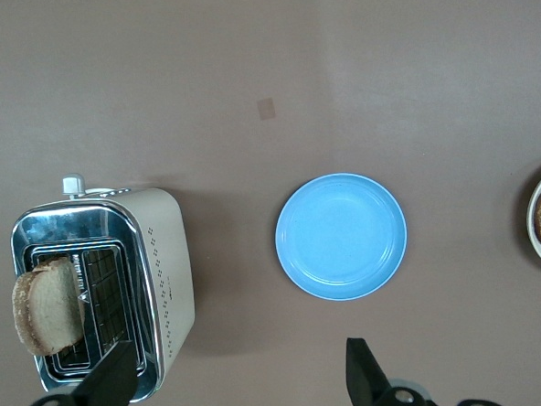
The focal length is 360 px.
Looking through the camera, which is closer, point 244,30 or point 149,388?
point 149,388

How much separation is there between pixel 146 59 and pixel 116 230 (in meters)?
0.289

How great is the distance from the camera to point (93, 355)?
1.324 ft

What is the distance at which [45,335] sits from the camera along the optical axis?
365 millimetres

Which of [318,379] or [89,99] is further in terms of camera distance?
[318,379]

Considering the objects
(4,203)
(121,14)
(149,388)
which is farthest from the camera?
(4,203)

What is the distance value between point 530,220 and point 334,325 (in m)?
0.342

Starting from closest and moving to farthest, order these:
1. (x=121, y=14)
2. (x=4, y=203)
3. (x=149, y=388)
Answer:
1. (x=149, y=388)
2. (x=121, y=14)
3. (x=4, y=203)

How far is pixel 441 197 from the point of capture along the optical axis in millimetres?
551

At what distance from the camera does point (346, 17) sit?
0.521 meters

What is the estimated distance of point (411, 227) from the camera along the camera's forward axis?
558 millimetres

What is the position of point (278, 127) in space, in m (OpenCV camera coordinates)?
(0.012, -0.114, 0.542)

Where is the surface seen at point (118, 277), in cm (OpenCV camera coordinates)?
(-17.0, 8.3, 38.9)

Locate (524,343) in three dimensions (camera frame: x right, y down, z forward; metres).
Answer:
(0.419, 0.232, 0.579)

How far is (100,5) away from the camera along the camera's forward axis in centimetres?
52.4

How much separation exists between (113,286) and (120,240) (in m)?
0.069

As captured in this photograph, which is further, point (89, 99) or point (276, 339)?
point (276, 339)

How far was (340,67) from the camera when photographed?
529mm

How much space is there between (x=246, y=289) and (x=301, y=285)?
0.092 m

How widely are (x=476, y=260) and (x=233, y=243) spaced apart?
389mm

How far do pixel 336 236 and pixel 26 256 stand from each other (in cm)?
41.1

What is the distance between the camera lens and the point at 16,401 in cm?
61.1

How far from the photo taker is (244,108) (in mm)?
539
